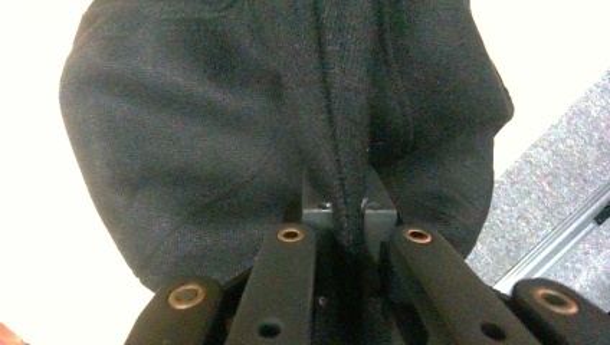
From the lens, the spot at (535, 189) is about 0.993m away.
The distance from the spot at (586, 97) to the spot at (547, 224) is 0.423m.
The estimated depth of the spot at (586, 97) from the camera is 0.983m.
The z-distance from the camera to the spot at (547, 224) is 1.007m.
